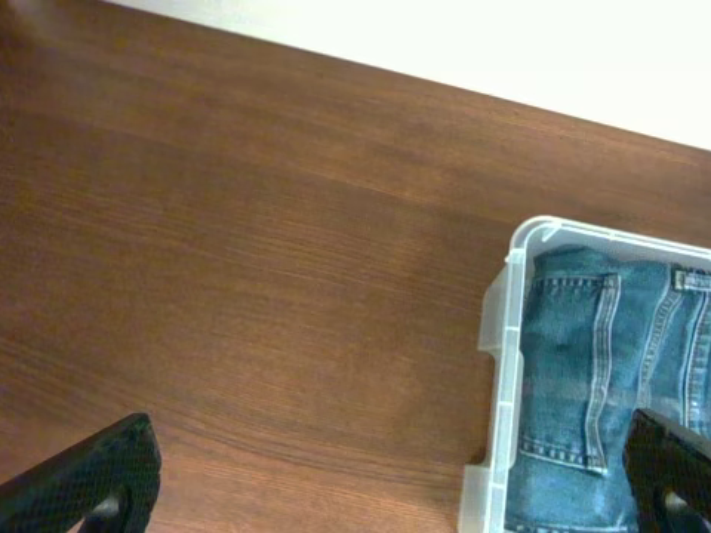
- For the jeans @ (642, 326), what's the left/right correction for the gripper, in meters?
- 0.185 meters to the right
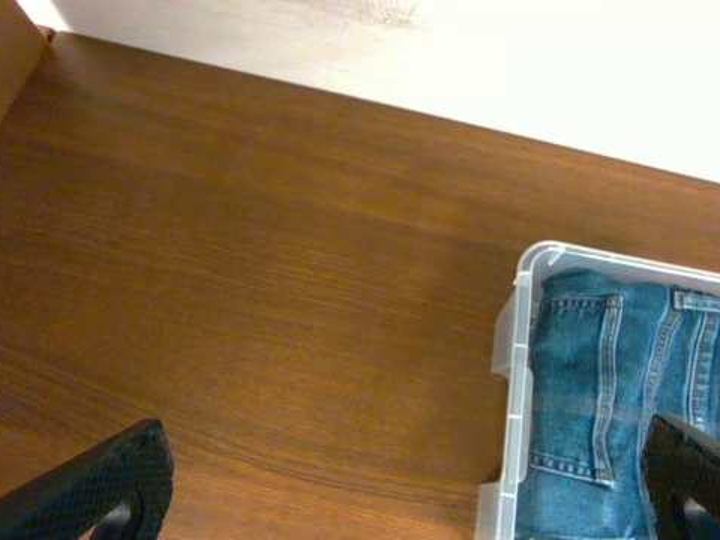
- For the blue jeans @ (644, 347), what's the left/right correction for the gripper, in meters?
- 0.185 meters to the right
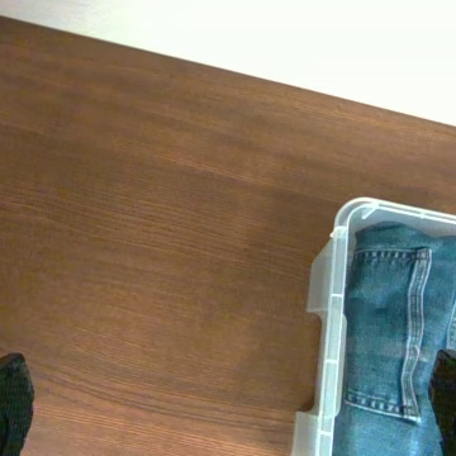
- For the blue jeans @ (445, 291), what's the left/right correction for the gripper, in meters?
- 0.182 meters to the right
